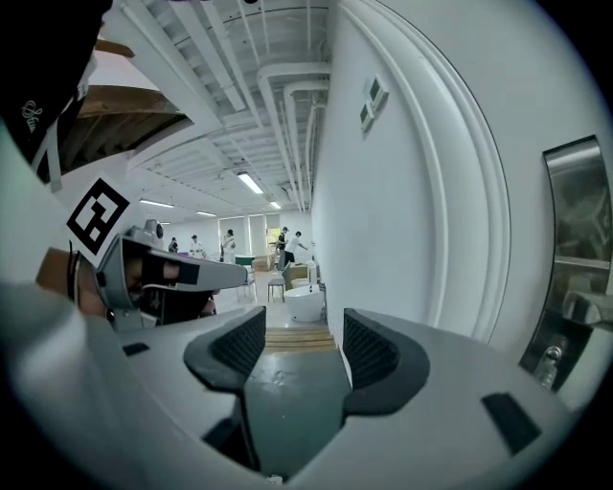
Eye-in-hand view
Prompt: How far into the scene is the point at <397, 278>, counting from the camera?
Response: roughly 34.7 cm

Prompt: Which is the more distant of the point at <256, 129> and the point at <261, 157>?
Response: the point at <261, 157>

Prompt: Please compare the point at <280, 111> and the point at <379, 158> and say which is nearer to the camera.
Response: the point at <379, 158>

